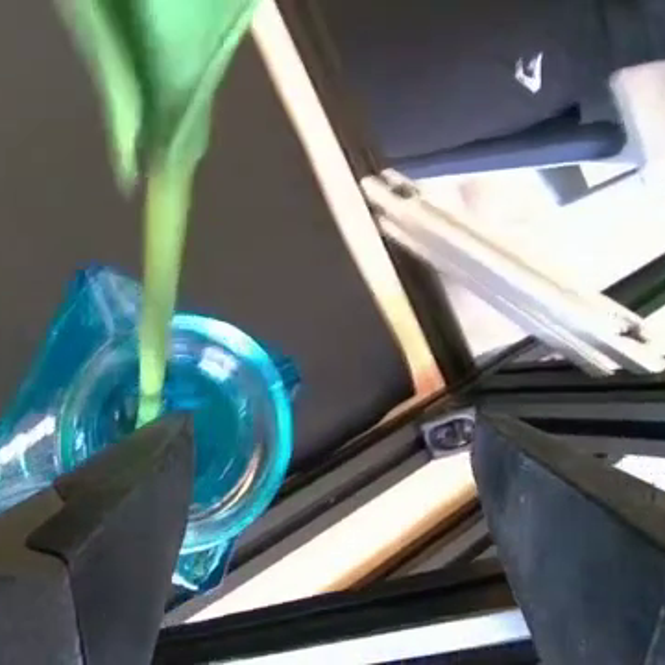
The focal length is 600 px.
[request] Estimate the distance between the camera and the blue vase at x=71, y=412. Tell me briefly.
[reply] 13.6 cm, roughly.
[request] What side-to-side motion aligns the claw with the blue vase at x=71, y=412? Tell me briefly.
[reply] Roughly 5.9 cm left.
